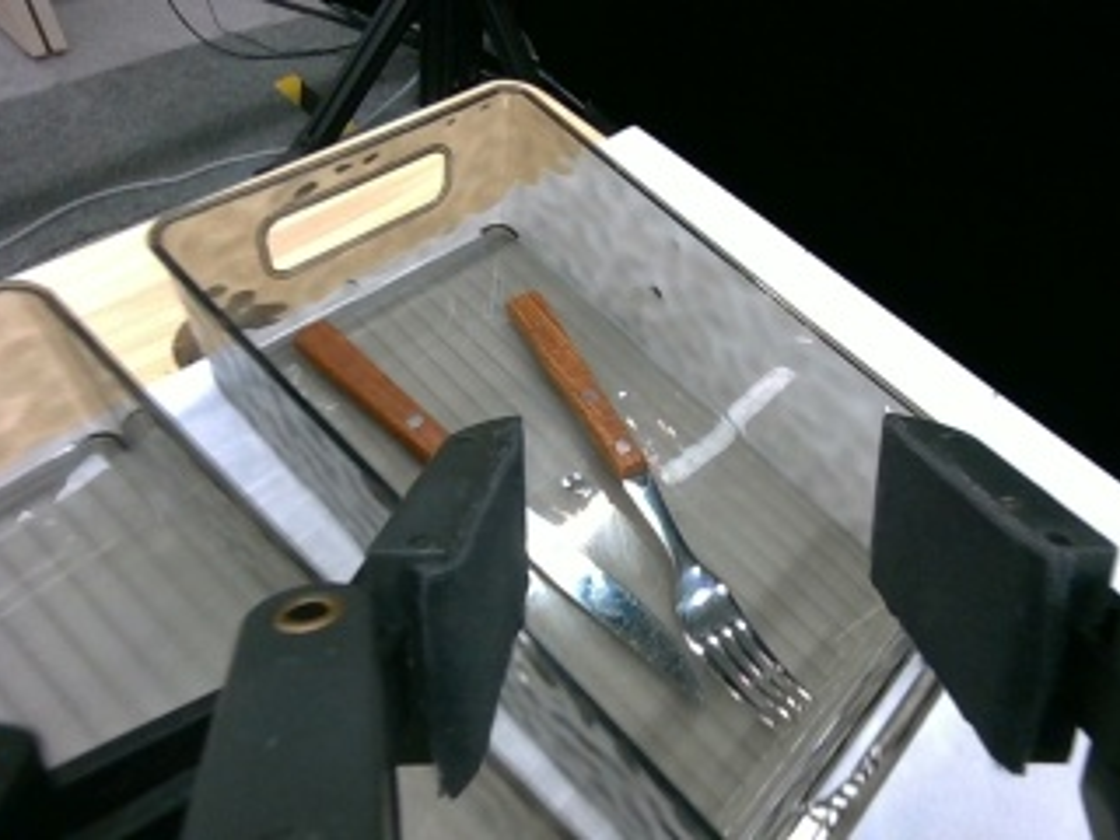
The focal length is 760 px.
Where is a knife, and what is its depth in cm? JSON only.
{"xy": [565, 568], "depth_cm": 27.8}
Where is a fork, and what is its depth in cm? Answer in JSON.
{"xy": [719, 635], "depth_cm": 27.7}
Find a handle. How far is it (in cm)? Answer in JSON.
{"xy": [530, 309], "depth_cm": 32.6}
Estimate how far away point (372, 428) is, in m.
0.295
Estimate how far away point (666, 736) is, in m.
0.255
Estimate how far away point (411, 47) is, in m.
1.557
